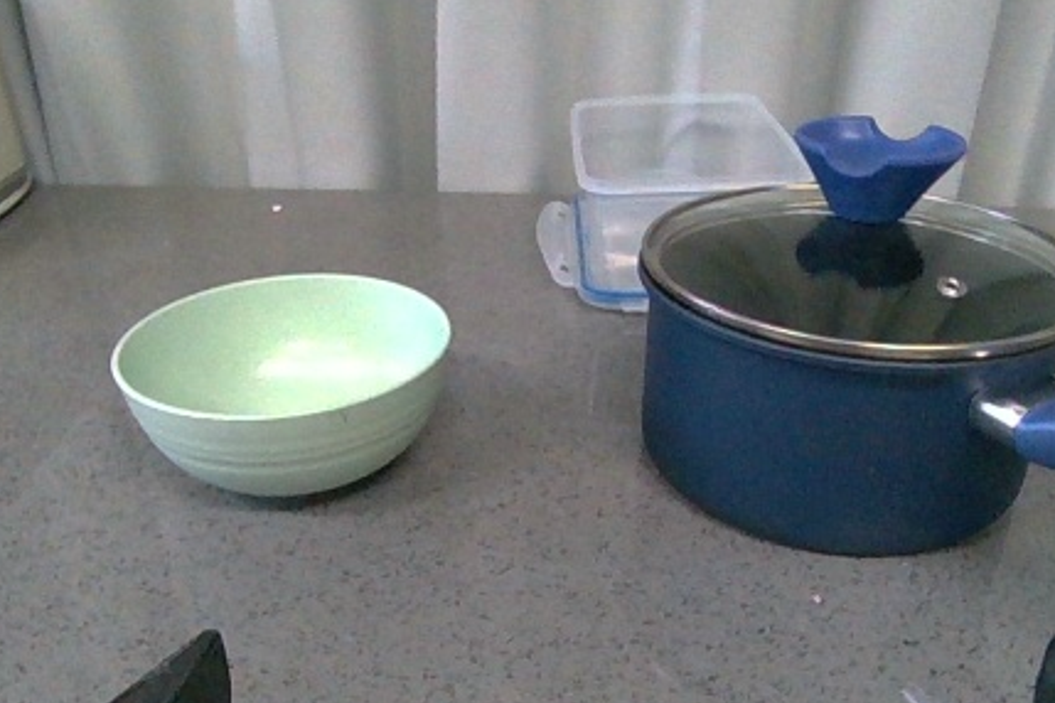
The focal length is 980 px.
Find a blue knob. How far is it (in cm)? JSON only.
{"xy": [874, 175], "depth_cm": 33.9}
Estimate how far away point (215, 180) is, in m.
0.782
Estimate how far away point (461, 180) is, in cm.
75.1
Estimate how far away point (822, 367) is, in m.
0.319
